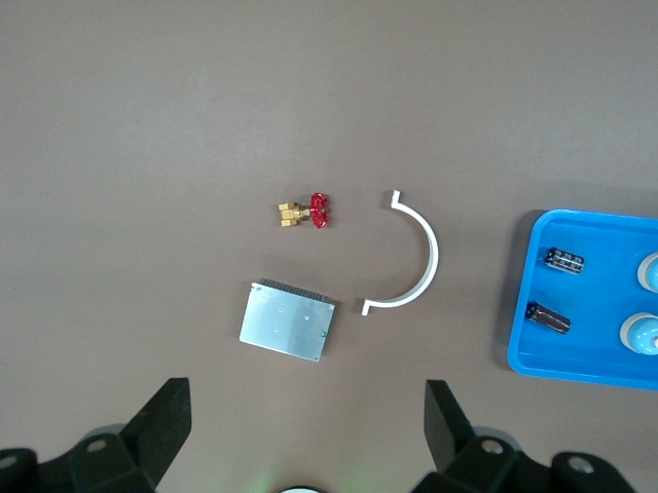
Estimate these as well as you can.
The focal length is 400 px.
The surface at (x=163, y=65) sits 23.2 in from the camera.
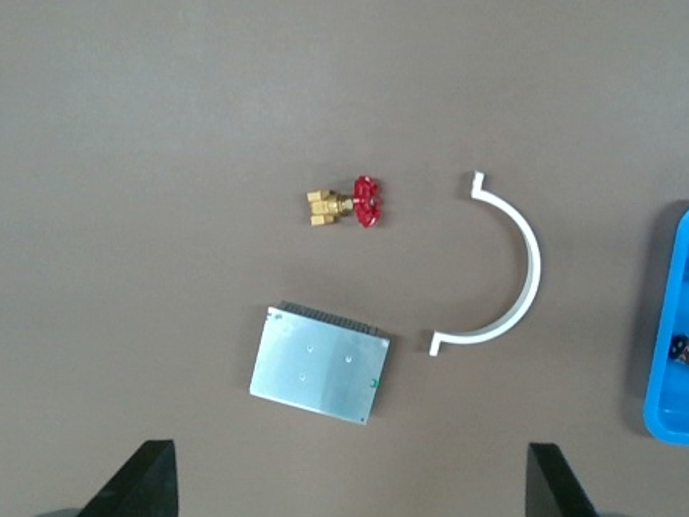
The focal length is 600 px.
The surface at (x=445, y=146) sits 24.1 in from the camera.
